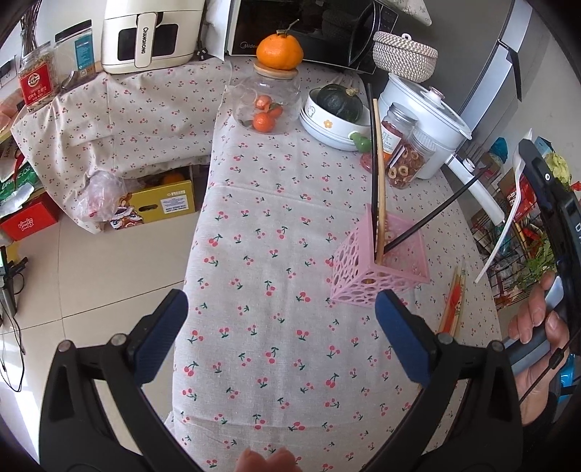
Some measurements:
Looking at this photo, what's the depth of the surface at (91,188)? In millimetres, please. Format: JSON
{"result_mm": 354}
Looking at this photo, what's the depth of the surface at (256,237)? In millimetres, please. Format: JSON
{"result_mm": 280}
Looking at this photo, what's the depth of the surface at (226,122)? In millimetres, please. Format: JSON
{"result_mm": 426}
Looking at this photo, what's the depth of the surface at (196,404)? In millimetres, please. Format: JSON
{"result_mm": 156}
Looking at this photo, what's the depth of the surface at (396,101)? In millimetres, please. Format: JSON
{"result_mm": 357}
